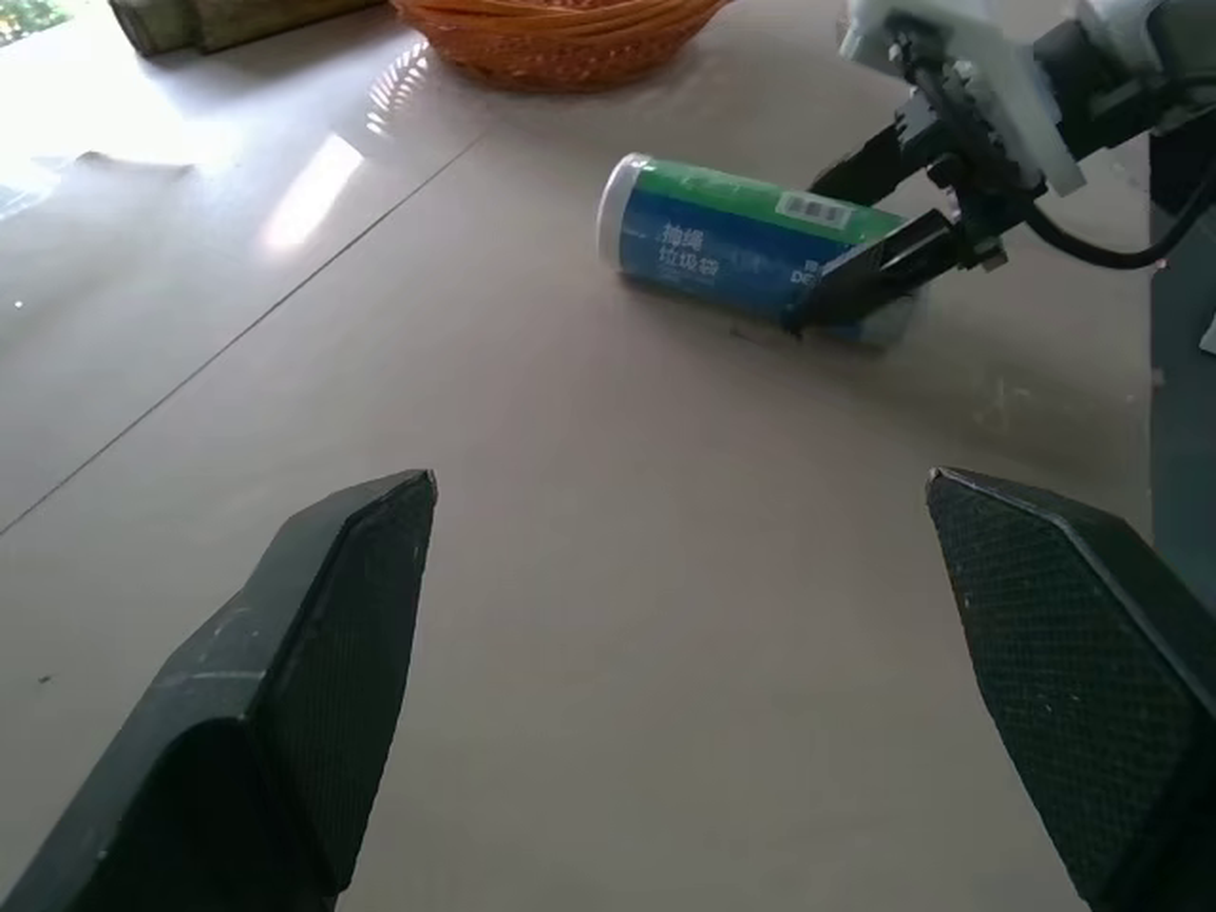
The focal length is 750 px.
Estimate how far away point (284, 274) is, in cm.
37.3
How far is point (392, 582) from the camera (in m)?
0.083
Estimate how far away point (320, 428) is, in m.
0.301
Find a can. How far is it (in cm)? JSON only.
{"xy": [736, 242], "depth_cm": 32.2}
